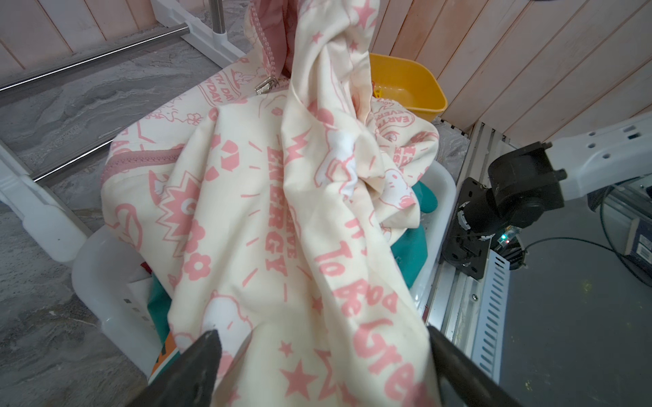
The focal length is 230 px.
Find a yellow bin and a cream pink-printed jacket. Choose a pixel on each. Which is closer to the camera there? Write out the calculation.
Yellow bin: pixel (404, 81), depth ≈ 54.7 cm
Cream pink-printed jacket: pixel (259, 195), depth ≈ 12.2 cm
Compare the depths: 12.2 < 54.7
Answer: cream pink-printed jacket
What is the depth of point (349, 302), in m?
0.081
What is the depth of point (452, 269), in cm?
37.1
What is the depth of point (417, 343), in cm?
7.9
